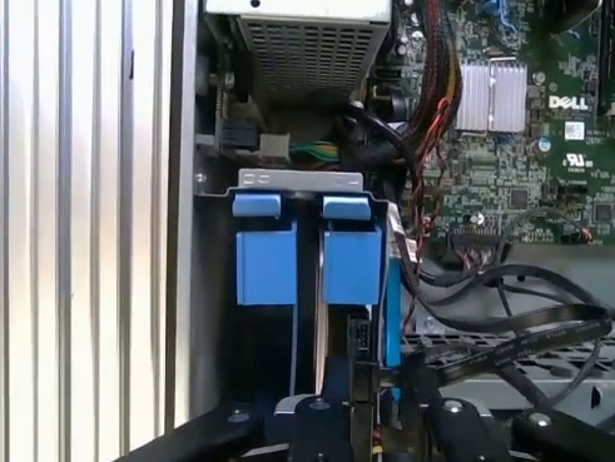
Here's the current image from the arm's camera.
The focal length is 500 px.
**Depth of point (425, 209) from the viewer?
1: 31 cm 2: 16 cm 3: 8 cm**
1

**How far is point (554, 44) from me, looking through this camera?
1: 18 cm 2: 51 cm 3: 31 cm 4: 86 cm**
3

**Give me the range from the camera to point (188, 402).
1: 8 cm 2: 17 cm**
2

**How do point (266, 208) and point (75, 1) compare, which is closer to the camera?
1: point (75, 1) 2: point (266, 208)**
2

